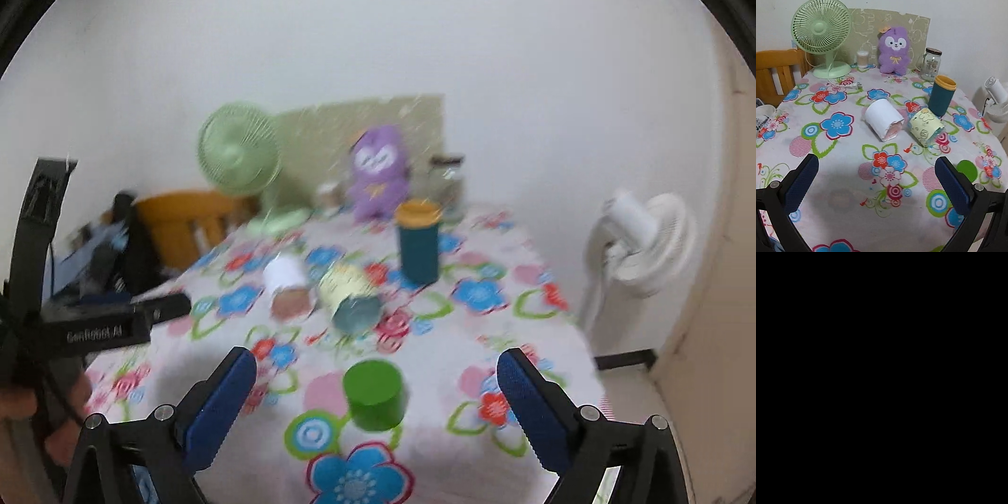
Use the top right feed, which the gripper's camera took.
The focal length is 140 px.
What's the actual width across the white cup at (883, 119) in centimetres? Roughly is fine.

Looks like 6 centimeters.

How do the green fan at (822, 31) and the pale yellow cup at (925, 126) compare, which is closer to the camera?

The pale yellow cup is nearer the lens.

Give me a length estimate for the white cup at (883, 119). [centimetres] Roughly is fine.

It comes to about 9 centimeters.

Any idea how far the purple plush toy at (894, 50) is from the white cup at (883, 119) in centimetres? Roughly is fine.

I get 39 centimeters.

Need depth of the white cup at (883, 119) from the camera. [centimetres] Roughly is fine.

Looks like 27 centimeters.

